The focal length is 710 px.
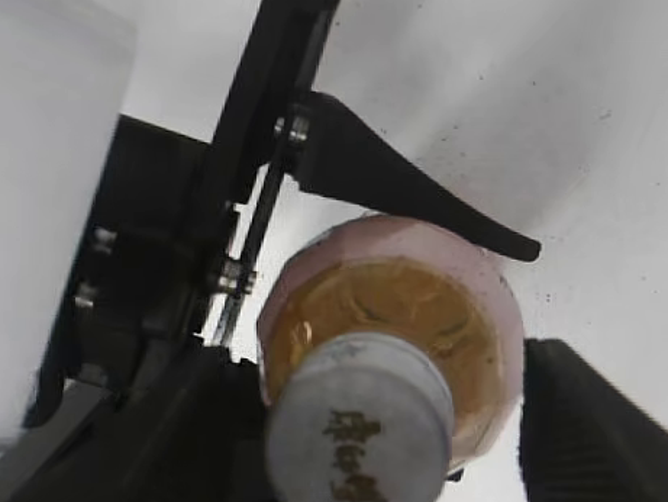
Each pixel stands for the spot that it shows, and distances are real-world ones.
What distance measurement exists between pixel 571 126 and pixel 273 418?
0.229 m

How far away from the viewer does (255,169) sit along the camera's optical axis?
0.618ft

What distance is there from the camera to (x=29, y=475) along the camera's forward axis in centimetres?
63.6

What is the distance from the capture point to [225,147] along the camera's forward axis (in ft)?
0.575

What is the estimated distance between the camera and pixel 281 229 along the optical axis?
0.330m

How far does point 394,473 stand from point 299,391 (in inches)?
0.78

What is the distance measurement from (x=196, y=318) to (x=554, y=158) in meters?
0.185

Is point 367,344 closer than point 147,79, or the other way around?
point 367,344

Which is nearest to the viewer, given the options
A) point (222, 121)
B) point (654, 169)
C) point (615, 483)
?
point (615, 483)

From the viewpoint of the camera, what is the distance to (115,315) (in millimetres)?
158

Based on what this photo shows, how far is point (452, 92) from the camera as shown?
306mm

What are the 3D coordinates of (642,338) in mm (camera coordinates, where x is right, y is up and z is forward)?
(136, -39, 307)

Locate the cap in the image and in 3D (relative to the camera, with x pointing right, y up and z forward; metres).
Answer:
(357, 456), at (0.004, -0.032, 0.112)

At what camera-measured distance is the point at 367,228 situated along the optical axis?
17.0 centimetres

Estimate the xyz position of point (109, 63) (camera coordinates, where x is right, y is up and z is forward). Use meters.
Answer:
(-0.033, 0.028, 0.108)

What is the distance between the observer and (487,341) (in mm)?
153

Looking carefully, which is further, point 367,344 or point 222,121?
point 222,121
